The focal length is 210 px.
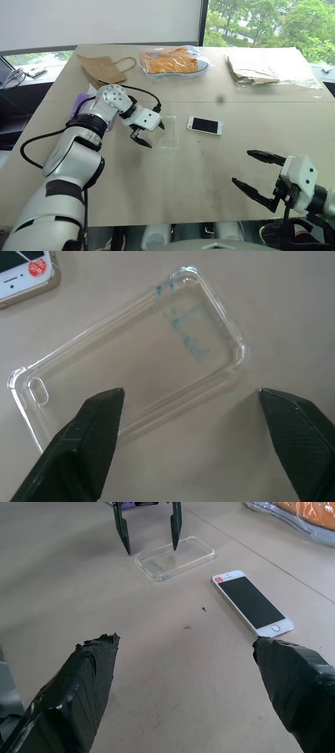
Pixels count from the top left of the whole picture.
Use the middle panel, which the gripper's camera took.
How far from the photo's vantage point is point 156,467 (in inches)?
4.19

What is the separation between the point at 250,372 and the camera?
104 millimetres

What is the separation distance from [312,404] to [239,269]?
0.077 metres

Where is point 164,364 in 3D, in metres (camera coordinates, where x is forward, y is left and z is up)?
(0.111, 0.002, 0.007)

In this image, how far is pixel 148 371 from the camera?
0.112 metres

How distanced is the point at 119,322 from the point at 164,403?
5.1 cm

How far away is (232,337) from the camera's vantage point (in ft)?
0.349

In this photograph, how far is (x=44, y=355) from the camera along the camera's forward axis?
12.1 centimetres

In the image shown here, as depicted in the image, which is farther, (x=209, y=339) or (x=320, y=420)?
(x=209, y=339)

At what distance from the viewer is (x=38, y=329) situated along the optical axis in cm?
12.2

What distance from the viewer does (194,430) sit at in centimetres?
10.6

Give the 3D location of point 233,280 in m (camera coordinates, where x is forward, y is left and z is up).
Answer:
(0.108, -0.035, 0.051)

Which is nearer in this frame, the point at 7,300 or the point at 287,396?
the point at 287,396

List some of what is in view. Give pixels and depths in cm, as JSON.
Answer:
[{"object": "phone", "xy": [26, 278], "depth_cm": 12.3}, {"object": "case", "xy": [131, 355], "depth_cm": 11.4}]

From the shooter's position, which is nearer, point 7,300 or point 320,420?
point 320,420

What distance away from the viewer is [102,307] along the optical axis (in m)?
0.117

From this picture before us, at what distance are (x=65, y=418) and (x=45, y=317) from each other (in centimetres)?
6.1

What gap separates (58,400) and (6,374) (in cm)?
3.7
